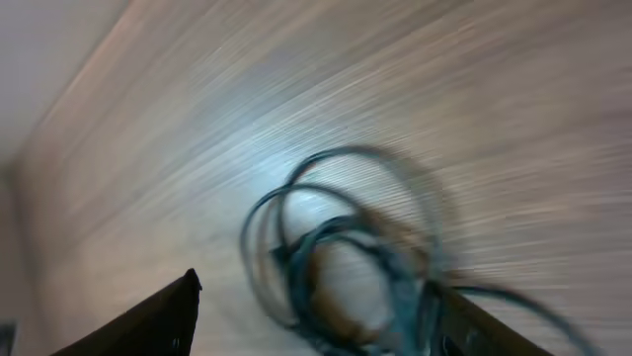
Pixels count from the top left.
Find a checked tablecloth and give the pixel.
not in view

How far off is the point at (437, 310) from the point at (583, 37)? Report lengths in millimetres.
192 millimeters

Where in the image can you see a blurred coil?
(346, 248)

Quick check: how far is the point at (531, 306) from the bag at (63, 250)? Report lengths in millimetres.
no bag in view

